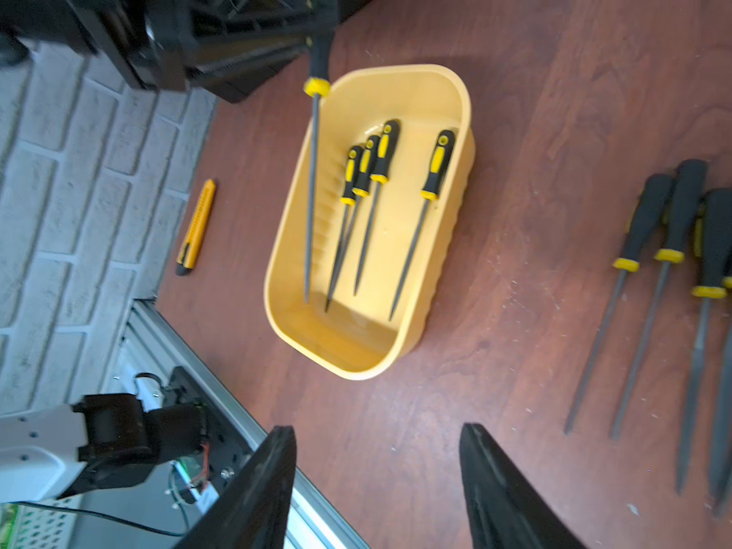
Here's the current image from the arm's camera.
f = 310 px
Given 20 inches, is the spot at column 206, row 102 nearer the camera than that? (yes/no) no
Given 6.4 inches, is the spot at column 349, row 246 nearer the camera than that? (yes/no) no
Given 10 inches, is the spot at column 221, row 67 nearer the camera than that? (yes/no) yes
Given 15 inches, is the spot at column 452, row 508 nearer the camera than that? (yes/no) yes
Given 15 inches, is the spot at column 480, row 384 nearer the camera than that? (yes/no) yes
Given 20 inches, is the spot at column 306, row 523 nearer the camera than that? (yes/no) yes
